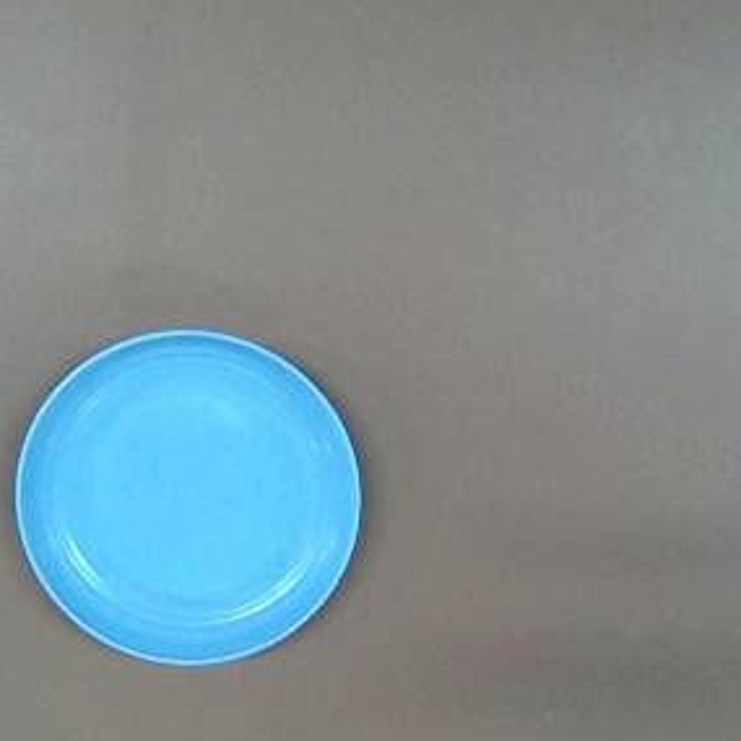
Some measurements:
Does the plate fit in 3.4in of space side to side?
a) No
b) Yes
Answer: a) No
